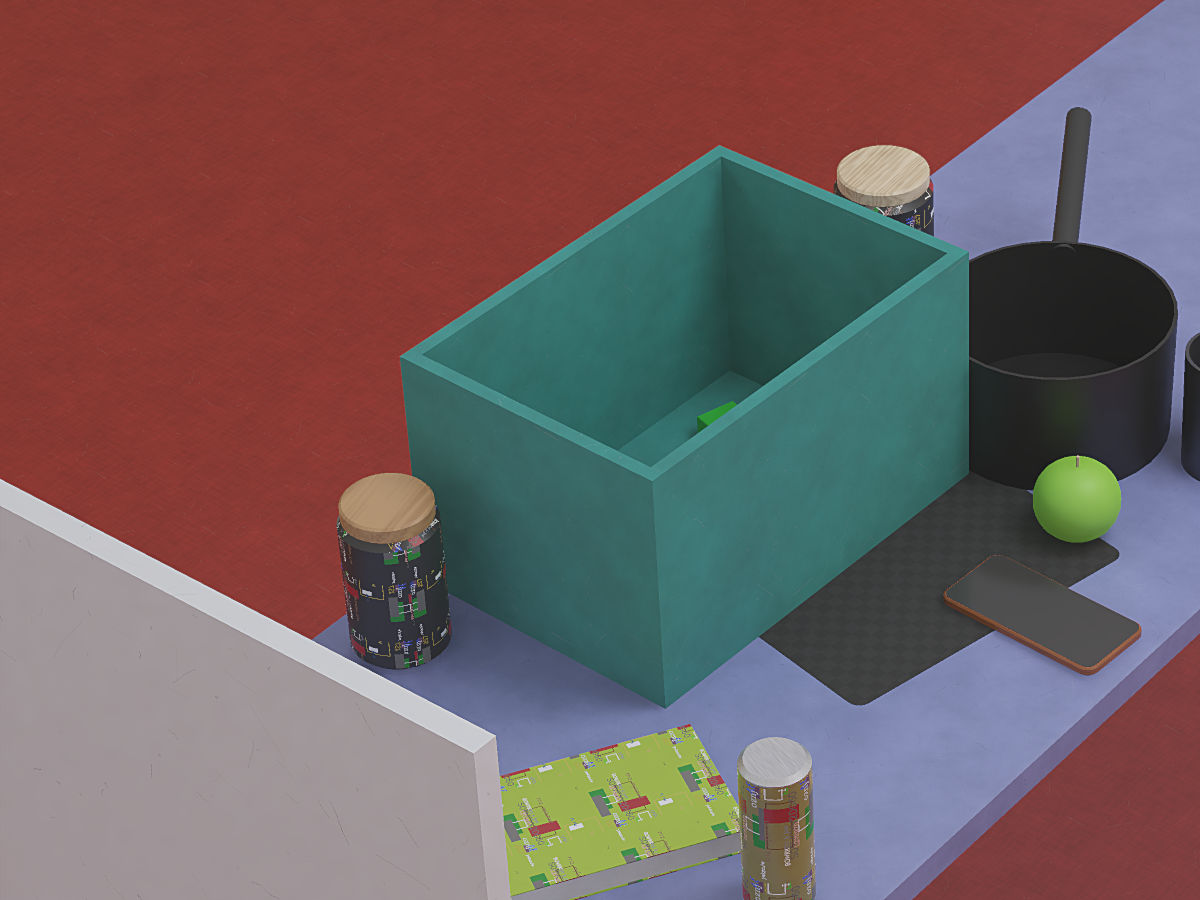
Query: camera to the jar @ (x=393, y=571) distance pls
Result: Roughly 3.1 m.
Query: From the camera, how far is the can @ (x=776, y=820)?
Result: Roughly 2.8 m.
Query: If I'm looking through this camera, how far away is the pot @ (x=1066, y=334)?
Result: Roughly 3.4 m.
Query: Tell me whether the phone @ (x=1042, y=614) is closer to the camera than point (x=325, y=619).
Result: Yep.
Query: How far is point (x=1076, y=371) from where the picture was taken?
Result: Roughly 3.4 m.
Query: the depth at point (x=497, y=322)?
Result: Roughly 3.2 m.
